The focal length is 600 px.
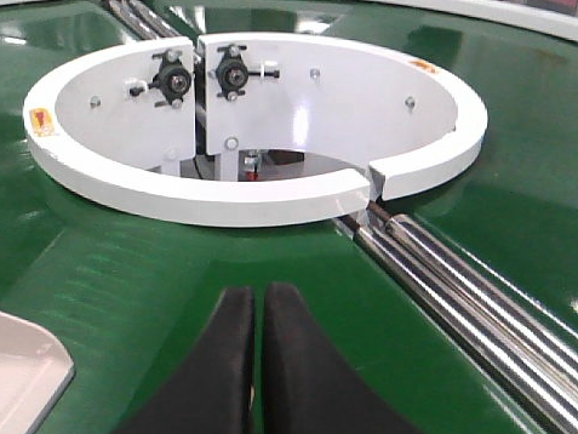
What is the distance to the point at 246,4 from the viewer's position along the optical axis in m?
1.445

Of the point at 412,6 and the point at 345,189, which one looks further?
the point at 412,6

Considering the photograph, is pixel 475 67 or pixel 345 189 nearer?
pixel 345 189

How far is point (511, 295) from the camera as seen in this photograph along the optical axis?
0.575m

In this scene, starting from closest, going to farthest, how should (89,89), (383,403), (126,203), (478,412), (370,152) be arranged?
(383,403) → (478,412) → (126,203) → (89,89) → (370,152)

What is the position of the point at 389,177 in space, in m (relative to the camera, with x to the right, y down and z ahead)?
(0.110, -0.043, 0.661)

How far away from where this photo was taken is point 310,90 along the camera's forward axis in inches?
43.70

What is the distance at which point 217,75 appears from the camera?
3.518 feet

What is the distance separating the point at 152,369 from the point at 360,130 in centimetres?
72.3

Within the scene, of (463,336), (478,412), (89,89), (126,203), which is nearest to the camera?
(478,412)

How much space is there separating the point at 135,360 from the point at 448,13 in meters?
1.265

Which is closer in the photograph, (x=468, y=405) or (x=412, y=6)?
(x=468, y=405)

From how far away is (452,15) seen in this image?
1.448 meters

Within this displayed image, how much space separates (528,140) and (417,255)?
0.357 metres

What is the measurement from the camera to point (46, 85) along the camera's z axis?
819mm

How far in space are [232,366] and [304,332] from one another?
0.017 m

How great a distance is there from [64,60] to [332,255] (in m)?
0.685

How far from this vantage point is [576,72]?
113.1cm

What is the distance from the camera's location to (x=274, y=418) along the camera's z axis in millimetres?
93

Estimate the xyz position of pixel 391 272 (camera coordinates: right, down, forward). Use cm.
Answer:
(10.0, 5.3, 59.3)

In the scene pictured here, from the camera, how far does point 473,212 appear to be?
689 millimetres

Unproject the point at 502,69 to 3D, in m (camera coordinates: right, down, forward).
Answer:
(0.394, -0.274, 1.125)

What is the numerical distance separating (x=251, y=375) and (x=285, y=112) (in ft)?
3.462
